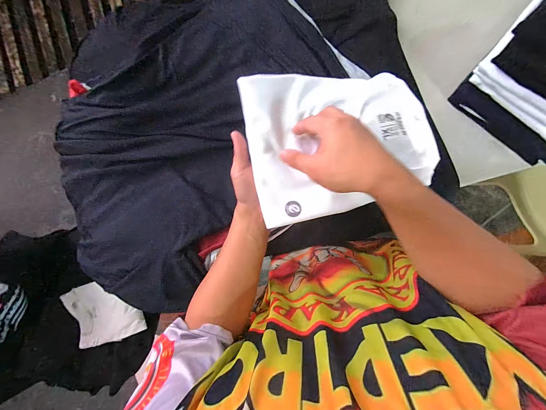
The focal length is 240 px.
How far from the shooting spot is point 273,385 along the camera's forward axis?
0.21 metres

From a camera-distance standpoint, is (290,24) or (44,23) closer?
(290,24)

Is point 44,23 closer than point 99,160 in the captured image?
No

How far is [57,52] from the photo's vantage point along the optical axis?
1681 mm

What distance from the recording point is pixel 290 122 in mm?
344

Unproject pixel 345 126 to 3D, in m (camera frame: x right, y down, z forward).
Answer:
(0.077, -0.083, 0.258)

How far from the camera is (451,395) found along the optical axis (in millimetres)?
167

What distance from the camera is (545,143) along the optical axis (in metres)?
0.43

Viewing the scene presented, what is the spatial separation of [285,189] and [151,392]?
0.29 m

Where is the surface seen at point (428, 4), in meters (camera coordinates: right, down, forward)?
(0.354, -0.456, 0.552)

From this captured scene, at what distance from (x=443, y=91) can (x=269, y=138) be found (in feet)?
1.51

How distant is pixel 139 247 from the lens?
19.95 inches

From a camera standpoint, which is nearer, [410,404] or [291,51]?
[410,404]

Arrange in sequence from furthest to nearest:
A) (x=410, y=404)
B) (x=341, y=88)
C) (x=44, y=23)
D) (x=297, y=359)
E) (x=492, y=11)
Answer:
(x=44, y=23) > (x=492, y=11) > (x=341, y=88) > (x=297, y=359) > (x=410, y=404)

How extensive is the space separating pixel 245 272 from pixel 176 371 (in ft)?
0.47

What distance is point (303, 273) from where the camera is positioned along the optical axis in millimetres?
428

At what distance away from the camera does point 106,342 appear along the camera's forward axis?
83.9 centimetres

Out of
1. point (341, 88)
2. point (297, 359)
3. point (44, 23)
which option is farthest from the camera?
point (44, 23)

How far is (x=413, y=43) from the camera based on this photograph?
0.55 metres

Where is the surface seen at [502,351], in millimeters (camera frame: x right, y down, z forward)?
(176, 112, 186)

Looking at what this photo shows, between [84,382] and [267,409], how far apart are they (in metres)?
1.06

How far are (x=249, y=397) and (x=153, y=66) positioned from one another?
2.053ft

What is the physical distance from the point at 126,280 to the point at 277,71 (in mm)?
560
